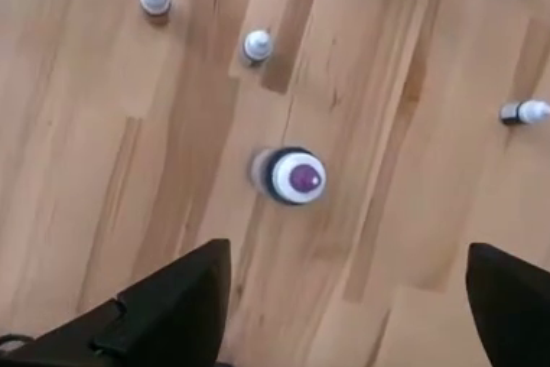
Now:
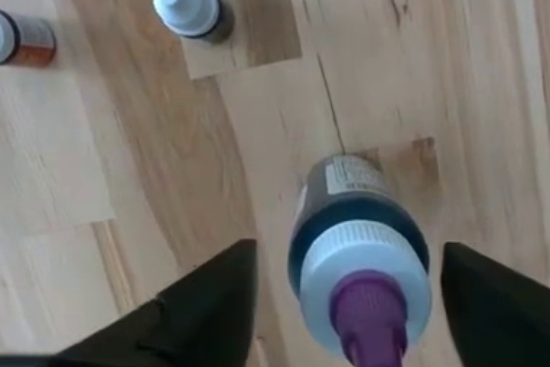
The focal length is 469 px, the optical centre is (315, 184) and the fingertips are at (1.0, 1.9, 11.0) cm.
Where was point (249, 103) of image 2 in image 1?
[249, 102]
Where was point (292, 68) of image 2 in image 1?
[277, 98]
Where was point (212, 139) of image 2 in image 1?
[221, 109]
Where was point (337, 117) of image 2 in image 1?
[285, 133]
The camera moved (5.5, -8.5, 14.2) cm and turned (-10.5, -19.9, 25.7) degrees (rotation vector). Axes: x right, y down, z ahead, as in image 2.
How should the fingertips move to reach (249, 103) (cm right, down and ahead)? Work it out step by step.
In image 1: (249, 102)
Lens distortion: small
Corrected for the turn = (249, 102) rotated by (10.5, 19.9, -25.7) degrees = (359, 14)
Shift in x = 359 − 249 = 110 px
Pixels from centre = 359 − 315 = 44 px
Depth = (focal length × move right − pixels from centre × move ahead) / shift = (469 × 5.5 − 44 × 14.2) / 110 = (2579.5 − 624.8) / 110 = 1954.7 / 110 = 17.8 cm
Right of the camera = (x − centre x) × depth / focal length = (249 − 315) × 17.8 / 469 = -2.5 cm
Down from the camera = (y − centre y) × depth / focal length = (103 − 184) × 17.8 / 469 = -3.1 cm
Offset = (right, down, depth) − fingertips = (-2.5, -3.1, 17.8) − (1.0, 1.9, 11.0) = (-3.5, -5.0, 6.8) cm
Between the fingers? no
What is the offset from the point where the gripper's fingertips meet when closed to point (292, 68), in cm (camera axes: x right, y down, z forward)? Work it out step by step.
In image 1: (277, 98)
Lens distortion: small
Corrected for the turn = (277, 98) rotated by (10.5, 19.9, -25.7) degrees = (383, -6)
Shift in x = 383 − 292 = 91 px
Pixels from centre = 383 − 315 = 68 px
Depth = (focal length × move right − pixels from centre × move ahead) / shift = (469 × 5.5 − 68 × 14.2) / 91 = (2579.5 − 965.6) / 91 = 1613.9 / 91 = 17.7 cm
Right of the camera = (x − centre x) × depth / focal length = (292 − 315) × 17.7 / 469 = -0.9 cm
Down from the camera = (y − centre y) × depth / focal length = (68 − 184) × 17.7 / 469 = -4.4 cm
Offset = (right, down, depth) − fingertips = (-0.9, -4.4, 17.7) − (1.0, 1.9, 11.0) = (-1.9, -6.3, 6.7) cm
Between the fingers? no
